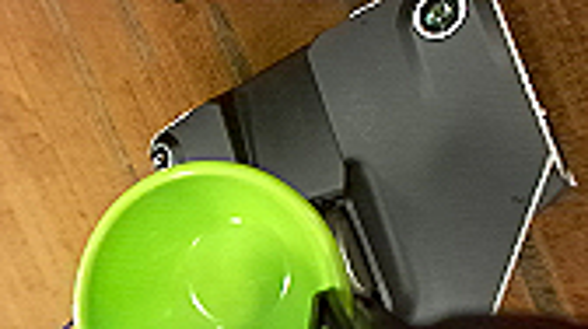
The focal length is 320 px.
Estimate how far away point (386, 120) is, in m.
0.416
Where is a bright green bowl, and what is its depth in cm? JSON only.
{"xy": [204, 253], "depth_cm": 16.2}
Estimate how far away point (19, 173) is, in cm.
154.8
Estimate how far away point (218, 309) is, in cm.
15.8
